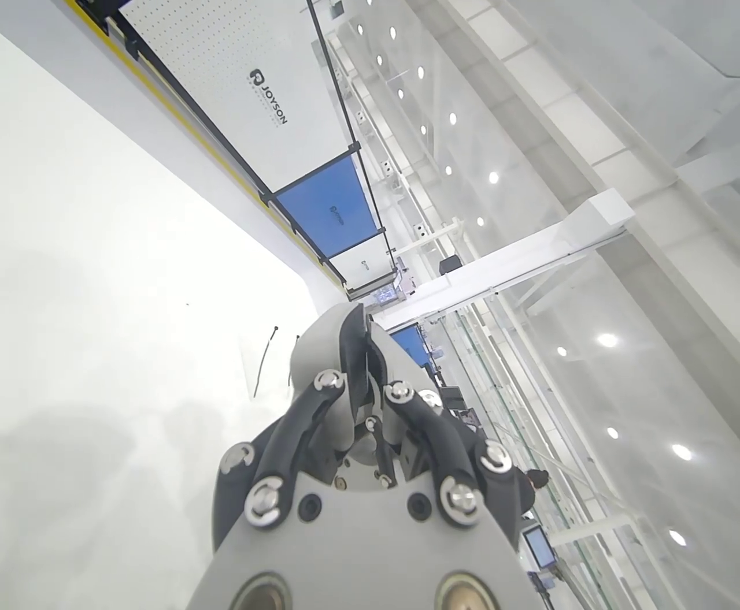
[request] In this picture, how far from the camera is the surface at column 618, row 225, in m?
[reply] about 1.98 m
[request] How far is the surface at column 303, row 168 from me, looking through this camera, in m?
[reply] about 1.99 m
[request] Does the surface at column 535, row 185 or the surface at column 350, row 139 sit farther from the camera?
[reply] the surface at column 535, row 185
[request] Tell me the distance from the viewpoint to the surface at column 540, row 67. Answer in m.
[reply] about 2.42 m
